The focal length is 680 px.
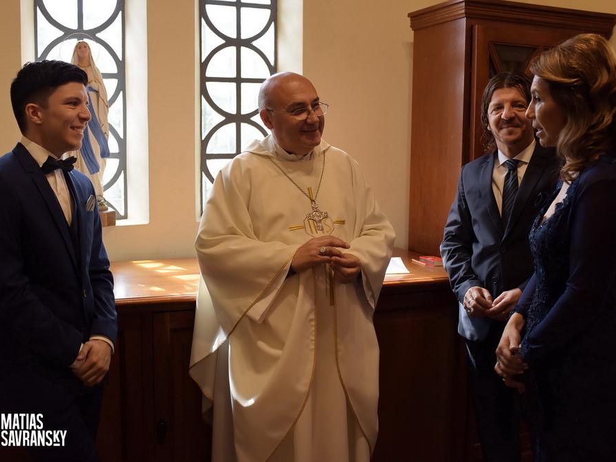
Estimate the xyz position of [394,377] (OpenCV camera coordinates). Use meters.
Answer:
(0.44, 0.74, 3.45)

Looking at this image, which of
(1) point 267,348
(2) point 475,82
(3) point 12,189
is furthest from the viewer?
(2) point 475,82

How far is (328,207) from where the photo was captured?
2.92m

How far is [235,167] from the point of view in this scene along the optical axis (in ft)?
9.43

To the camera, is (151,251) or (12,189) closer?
(12,189)

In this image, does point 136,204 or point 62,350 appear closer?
point 62,350

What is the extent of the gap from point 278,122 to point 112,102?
65.9 inches

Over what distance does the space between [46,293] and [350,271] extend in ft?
3.76

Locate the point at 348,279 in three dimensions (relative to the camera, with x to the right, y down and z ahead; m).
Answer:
(0.17, 0.20, 2.76)

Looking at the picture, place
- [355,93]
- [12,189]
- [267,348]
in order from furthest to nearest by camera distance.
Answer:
[355,93] > [267,348] > [12,189]

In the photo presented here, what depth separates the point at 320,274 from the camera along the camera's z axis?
2.82 m

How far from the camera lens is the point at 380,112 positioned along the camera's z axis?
4.32m

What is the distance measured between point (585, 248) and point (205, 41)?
2.97 meters

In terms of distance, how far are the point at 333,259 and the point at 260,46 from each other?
86.7 inches

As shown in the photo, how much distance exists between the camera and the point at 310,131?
284 centimetres

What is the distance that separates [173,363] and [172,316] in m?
0.21

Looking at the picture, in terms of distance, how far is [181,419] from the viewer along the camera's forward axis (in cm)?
308

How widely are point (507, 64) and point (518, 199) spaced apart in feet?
3.80

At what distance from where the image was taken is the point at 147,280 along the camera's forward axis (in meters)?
3.33

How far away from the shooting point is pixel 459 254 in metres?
3.08

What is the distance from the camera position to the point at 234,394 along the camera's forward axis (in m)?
2.73

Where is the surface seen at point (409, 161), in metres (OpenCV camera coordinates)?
(0.67, -0.46, 4.43)

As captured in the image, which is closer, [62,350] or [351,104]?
[62,350]
